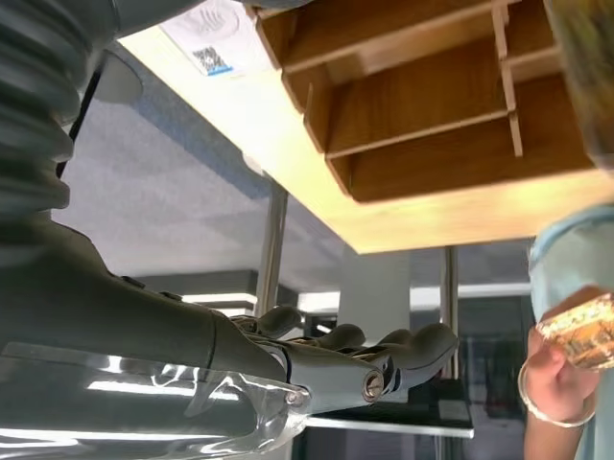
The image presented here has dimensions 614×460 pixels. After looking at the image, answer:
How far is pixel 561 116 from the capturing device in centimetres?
20.8

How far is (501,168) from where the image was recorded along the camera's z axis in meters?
0.212

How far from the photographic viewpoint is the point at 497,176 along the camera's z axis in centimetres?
21.2

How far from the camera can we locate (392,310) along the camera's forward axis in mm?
1119

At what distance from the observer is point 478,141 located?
0.225m

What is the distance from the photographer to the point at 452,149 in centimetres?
23.1

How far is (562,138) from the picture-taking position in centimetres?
20.3

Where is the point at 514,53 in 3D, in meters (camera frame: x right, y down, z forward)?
(0.089, -0.076, 0.175)

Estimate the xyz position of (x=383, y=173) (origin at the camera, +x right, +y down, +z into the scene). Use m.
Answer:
(0.045, -0.033, 0.246)

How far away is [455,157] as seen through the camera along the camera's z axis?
228 mm

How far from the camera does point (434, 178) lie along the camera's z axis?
0.229 m
